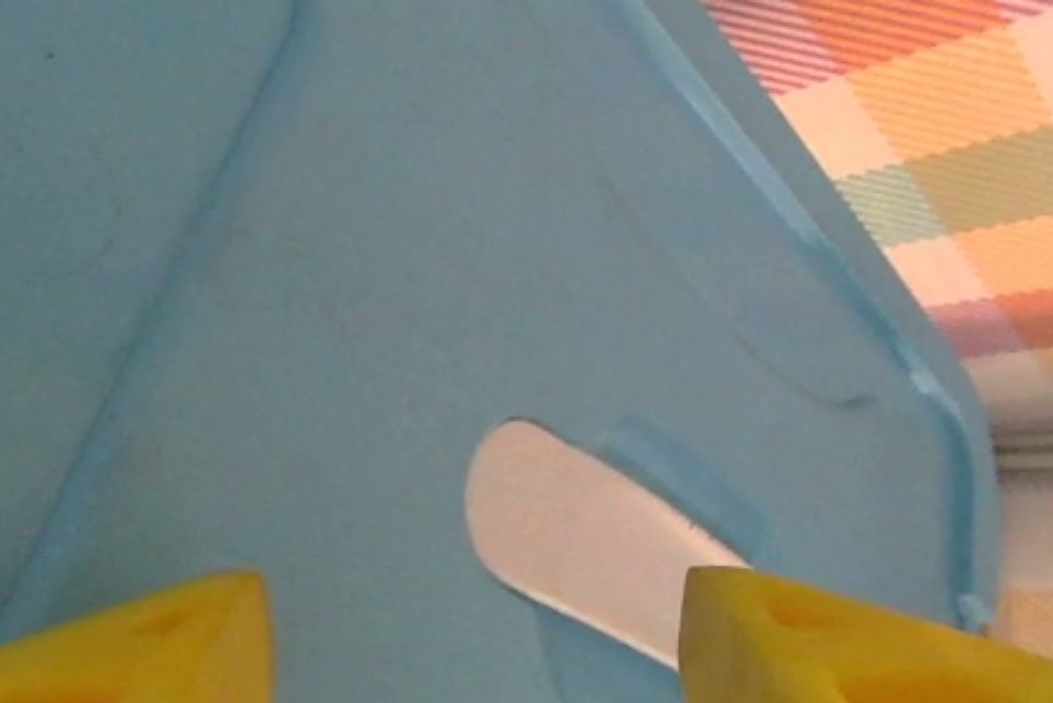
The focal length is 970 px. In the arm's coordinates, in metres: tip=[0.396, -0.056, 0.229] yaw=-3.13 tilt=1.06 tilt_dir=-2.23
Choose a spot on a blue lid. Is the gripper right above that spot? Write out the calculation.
Blue lid: pixel (216, 118)
Spot straight below the gripper: (300, 610)
Gap right in the image ≈ -0.015 m
Gap up in the image ≈ 0.055 m
Image right, in the arm's axes = (cos(yaw), sin(yaw)) = (cos(-3.13), sin(-3.13)) = (-1.000, -0.012)
Image up, in the arm's axes = (-sin(yaw), cos(yaw)) = (0.012, -1.000)
Move = gap right × image right + gap up × image up = -0.015 × (-1.000, -0.012) + 0.055 × (0.012, -1.000) = (0.016, -0.055) m
Target = tip + move = (0.396, -0.056) + (0.016, -0.055) = (0.412, -0.111) m
Distance to move = √(0.016² + (-0.055)²) = 0.057 m
Lined up (within 0.02 m)? 0.057 ≥ 0.02, so no
